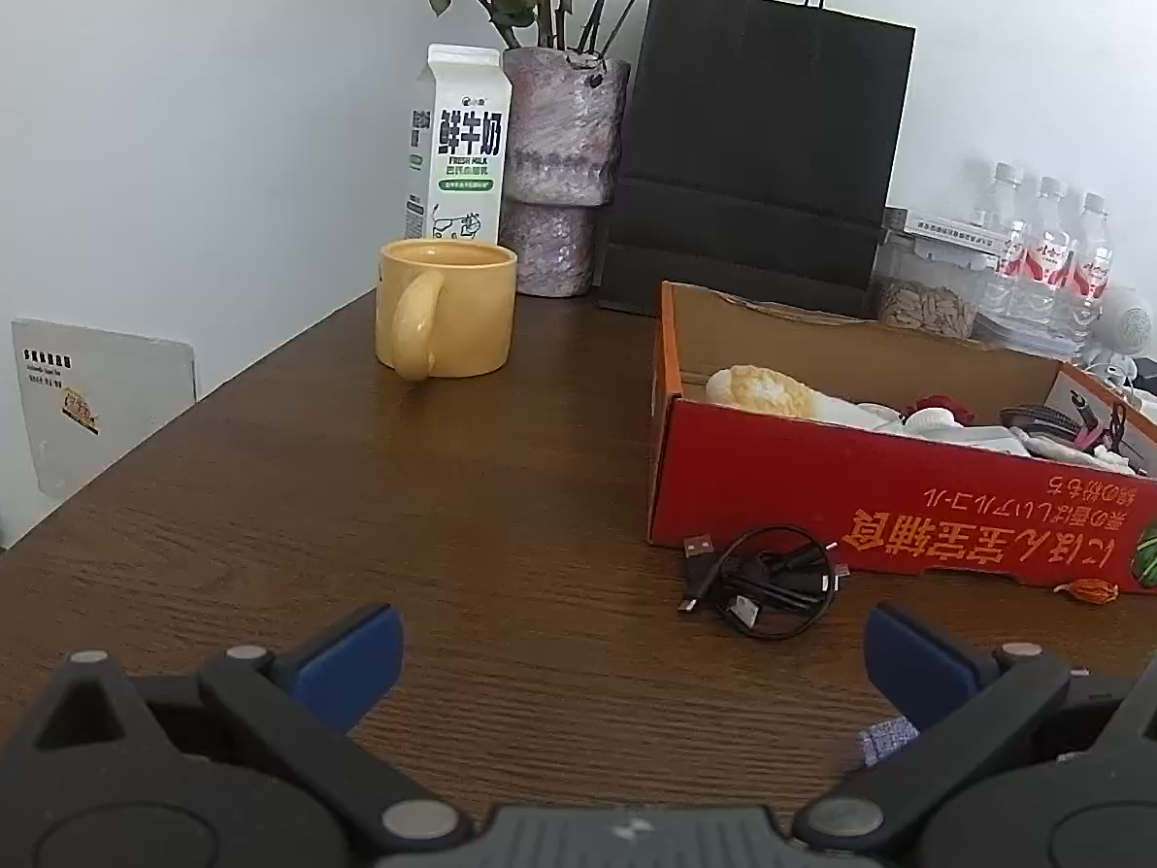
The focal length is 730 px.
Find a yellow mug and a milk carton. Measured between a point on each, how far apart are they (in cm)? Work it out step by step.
Yellow mug: pixel (446, 295), depth ≈ 44.1 cm
Milk carton: pixel (463, 89), depth ≈ 56.8 cm
Difference in the image plane ≈ 21.2 cm
Depth difference = 56.8 - 44.1 = 12.7 cm
Total distance = sqrt(difference in the image plane^2 + depth difference^2) = sqrt(21.2^2 + 12.7^2) = 24.7 cm
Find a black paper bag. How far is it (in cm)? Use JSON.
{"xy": [760, 128], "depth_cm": 62.6}
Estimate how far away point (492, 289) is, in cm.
45.9
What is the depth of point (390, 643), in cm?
12.1
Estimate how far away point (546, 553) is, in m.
0.305
